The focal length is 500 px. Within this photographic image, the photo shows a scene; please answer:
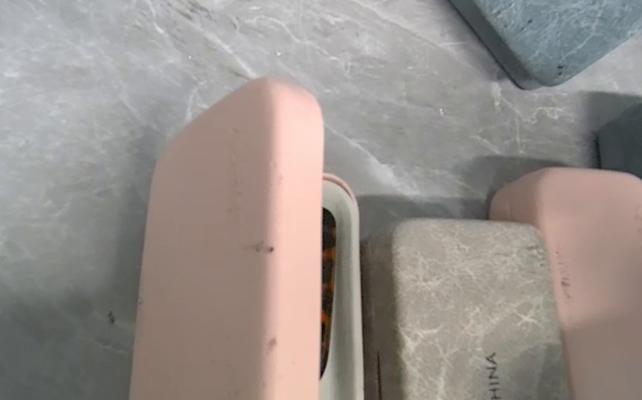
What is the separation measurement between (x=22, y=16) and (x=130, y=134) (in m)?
0.054

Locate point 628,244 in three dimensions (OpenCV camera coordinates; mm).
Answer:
(123, 18, 214)

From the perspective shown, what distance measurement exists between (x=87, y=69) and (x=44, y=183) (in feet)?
0.142

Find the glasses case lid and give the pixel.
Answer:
(223, 296)

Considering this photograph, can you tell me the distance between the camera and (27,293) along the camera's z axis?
0.151m

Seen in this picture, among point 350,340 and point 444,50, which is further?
point 444,50

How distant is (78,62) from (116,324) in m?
0.090

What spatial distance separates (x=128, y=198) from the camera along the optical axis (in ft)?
0.563

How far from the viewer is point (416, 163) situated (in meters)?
0.222

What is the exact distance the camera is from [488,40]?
9.61 inches

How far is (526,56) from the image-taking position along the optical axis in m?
0.230

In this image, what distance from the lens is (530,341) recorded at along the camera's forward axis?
0.180m

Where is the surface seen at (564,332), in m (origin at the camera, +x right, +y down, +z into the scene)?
(0.089, 0.047, 0.191)

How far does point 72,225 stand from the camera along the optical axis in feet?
0.532

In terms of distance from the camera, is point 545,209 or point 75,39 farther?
point 545,209

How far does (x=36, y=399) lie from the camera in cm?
14.4

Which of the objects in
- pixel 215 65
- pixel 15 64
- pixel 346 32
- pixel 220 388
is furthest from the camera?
pixel 346 32
